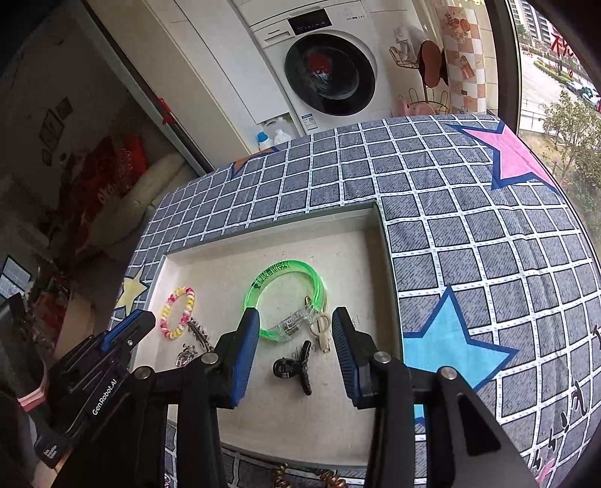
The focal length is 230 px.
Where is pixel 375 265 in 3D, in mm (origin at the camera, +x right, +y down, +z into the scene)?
(73, 8, 197)

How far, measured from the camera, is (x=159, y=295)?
11.00 inches

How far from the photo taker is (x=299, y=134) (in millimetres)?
1332

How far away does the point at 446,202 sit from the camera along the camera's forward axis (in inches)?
7.95

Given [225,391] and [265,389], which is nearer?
[225,391]

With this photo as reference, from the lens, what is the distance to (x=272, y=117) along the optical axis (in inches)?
49.22

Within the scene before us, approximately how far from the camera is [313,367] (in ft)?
0.560

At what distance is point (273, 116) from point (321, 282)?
1.384 m

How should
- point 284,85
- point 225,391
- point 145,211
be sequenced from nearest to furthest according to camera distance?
point 225,391 → point 145,211 → point 284,85

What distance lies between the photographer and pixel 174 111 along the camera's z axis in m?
0.852

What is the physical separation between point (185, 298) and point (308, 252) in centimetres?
17.2

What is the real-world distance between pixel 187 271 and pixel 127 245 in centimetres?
130.3

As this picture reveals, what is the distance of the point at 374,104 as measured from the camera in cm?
103.5

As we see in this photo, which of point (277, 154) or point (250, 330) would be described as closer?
point (250, 330)

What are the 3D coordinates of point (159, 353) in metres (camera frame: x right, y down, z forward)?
(-0.175, 0.126, 0.246)

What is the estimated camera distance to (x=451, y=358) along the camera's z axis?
0.431ft

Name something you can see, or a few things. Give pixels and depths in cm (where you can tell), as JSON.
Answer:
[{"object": "translucent green plastic bangle", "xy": [286, 297]}, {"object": "small cream-coloured clasp", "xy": [321, 330], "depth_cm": 18.0}]

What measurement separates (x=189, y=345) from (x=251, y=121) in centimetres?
139.5
